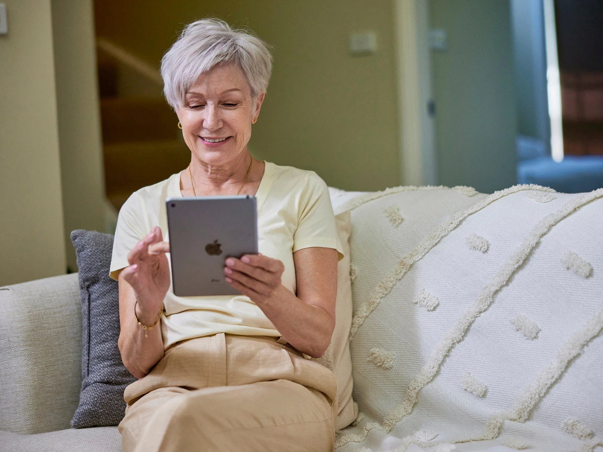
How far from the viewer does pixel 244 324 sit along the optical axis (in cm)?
127

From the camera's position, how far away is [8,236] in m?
2.03

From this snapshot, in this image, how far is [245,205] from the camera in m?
1.01

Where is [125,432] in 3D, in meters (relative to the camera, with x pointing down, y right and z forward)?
(0.41, -0.34, 1.19)

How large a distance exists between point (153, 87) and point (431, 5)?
1.96m

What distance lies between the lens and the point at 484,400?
127 centimetres

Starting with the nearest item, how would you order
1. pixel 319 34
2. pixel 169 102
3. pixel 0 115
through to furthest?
pixel 169 102, pixel 0 115, pixel 319 34

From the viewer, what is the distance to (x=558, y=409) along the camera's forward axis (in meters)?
1.18

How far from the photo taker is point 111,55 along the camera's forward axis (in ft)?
13.9

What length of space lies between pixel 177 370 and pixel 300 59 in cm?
299

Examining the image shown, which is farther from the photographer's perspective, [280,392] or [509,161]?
[509,161]

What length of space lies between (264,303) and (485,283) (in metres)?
0.52

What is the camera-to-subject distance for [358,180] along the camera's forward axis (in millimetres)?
3803

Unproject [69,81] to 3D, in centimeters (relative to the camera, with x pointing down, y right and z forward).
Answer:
(-58, -93, 243)

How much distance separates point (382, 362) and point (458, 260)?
298 mm

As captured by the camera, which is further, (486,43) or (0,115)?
(486,43)

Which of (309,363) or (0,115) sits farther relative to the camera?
(0,115)

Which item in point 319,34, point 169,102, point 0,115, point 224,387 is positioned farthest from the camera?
point 319,34

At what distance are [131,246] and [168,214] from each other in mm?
334

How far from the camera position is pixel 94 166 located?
8.33 feet

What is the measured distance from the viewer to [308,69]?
3.87m

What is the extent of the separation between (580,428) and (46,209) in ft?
5.70

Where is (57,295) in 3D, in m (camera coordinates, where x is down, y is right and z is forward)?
(0.18, -0.63, 1.56)
